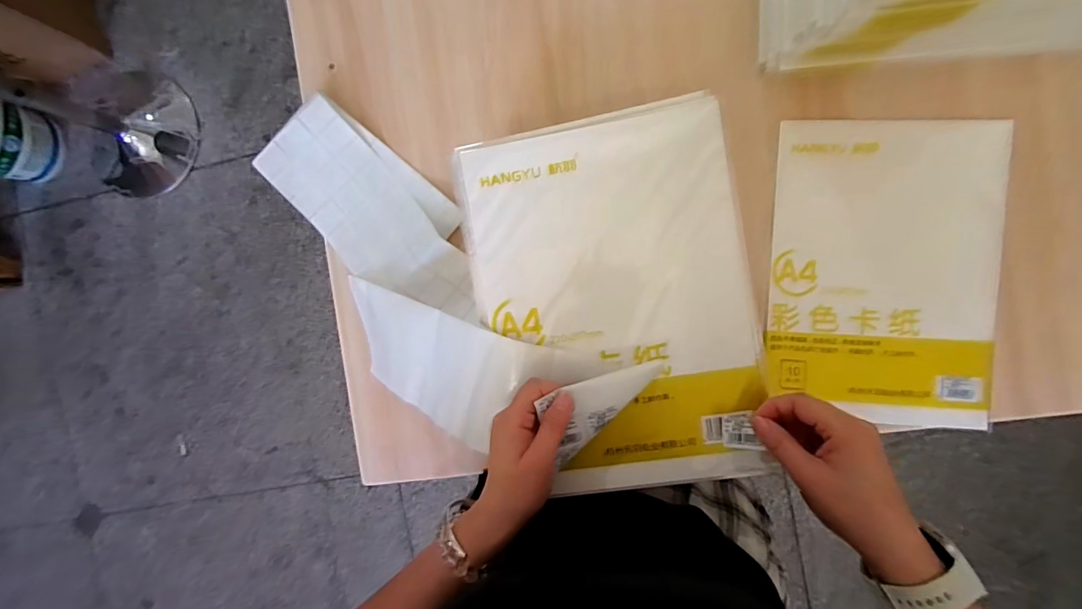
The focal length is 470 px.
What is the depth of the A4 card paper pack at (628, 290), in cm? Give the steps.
Edge pixels: (582, 119), (651, 486)
Actual size ≈ 30.5 cm
Apparent size = sqrt((651 - 582)^2 + (486 - 119)^2) = 373 px
Distance = focal length * actual size / apparent size = 470 * 30.5 / 373 = 38.4 cm
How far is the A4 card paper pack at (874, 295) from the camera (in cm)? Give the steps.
Edge pixels: (888, 120), (888, 428)
Actual size ≈ 30.1 cm
Apparent size = 428 - 120 = 308 px
Distance = focal length * actual size / apparent size = 470 * 30.1 / 308 = 45.9 cm
